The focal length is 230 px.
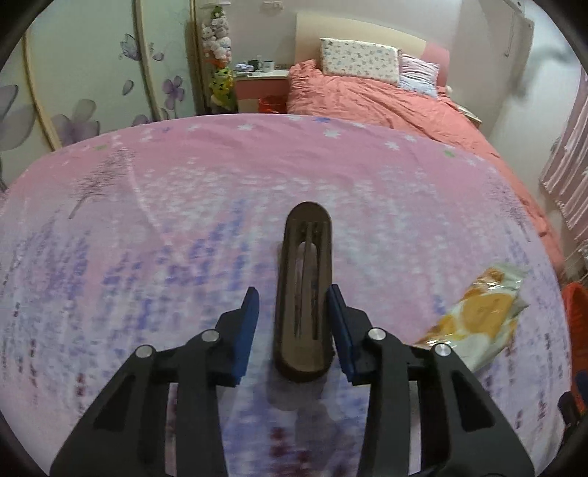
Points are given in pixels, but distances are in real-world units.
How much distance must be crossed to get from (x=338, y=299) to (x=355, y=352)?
1.34 inches

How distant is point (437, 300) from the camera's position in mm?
136

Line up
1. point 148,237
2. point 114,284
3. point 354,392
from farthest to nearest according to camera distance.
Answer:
point 148,237 → point 114,284 → point 354,392

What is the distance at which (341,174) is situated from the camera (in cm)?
21.1

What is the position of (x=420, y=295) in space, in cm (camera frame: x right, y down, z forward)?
(9.1, 4.0, 13.9)

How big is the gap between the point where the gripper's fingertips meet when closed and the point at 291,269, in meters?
0.02

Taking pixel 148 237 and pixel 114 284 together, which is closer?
pixel 114 284

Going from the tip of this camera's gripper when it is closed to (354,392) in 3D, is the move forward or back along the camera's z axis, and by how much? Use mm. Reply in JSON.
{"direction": "back", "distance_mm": 28}

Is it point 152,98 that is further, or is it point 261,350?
point 152,98

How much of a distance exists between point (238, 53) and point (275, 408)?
2199mm

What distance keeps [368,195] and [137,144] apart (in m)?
0.32

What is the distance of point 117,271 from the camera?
13.7cm

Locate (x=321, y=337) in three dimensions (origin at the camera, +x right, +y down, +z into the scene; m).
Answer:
(0.014, 0.049, 0.105)

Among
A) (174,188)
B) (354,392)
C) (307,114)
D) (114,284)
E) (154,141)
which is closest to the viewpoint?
(354,392)

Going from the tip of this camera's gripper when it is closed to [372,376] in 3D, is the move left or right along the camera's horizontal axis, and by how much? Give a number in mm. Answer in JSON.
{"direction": "right", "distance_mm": 28}

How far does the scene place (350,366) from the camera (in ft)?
0.23

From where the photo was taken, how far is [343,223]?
0.17 m

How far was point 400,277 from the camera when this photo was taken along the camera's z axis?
5.81 inches

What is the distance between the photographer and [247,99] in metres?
1.54

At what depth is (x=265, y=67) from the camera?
144.8cm

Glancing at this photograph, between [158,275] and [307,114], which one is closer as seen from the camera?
[158,275]

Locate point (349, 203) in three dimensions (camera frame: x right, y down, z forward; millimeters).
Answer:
(49, -31, 188)

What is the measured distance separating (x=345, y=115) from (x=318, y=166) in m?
0.85

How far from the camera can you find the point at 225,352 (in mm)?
70

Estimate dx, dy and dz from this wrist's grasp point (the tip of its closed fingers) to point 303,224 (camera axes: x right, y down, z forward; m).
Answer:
(0.008, -0.045, 0.021)

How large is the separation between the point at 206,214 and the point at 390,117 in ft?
3.71

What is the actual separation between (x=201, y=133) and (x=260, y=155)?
0.346 ft
